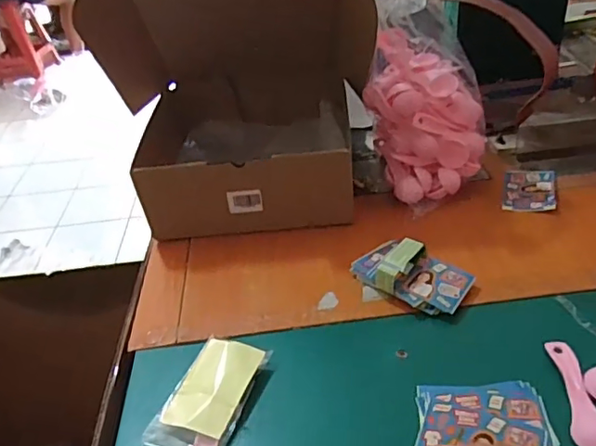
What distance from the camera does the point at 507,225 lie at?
0.645 meters

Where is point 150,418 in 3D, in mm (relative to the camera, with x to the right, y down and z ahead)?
(-124, 165, 463)

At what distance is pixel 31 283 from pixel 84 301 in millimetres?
114

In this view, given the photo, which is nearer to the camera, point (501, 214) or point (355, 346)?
point (355, 346)

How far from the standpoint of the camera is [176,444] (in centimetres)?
44.2

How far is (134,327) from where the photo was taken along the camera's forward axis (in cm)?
57.1

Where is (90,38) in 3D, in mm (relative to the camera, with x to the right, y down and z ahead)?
(-248, -221, 656)

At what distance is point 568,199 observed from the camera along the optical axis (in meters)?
0.671

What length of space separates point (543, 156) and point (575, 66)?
1.185ft

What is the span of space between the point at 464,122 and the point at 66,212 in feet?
6.448

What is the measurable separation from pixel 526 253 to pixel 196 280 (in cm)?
36.8

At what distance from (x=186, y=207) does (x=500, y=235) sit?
14.58 inches

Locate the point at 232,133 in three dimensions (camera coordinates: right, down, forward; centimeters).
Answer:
(-9.9, -13.6, 82.7)

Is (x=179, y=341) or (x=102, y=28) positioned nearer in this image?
(x=179, y=341)

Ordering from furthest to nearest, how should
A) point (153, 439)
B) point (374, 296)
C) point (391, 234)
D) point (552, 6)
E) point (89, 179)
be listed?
point (89, 179)
point (552, 6)
point (391, 234)
point (374, 296)
point (153, 439)

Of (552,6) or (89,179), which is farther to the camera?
(89,179)

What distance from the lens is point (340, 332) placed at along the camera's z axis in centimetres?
53.5

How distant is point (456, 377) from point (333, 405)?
111 millimetres

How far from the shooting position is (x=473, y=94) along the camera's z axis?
69.3 centimetres

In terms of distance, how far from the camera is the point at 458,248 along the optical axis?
619 mm

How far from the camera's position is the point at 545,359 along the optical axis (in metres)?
0.481

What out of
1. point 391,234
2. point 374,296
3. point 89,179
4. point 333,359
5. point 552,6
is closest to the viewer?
point 333,359

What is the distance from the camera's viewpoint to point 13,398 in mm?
914
